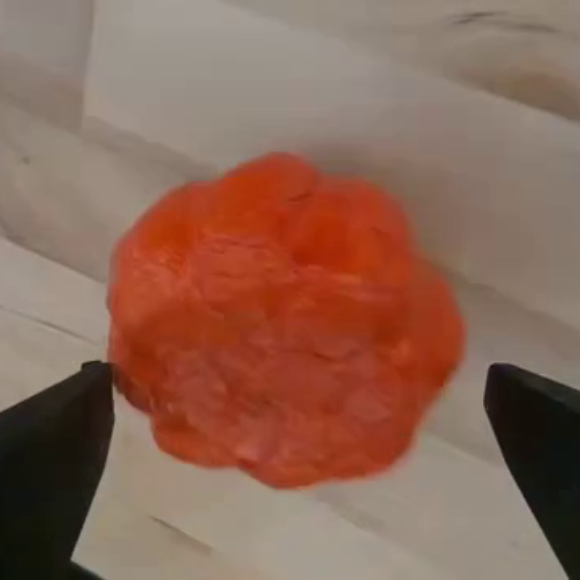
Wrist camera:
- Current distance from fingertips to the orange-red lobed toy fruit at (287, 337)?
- 1.6 centimetres.
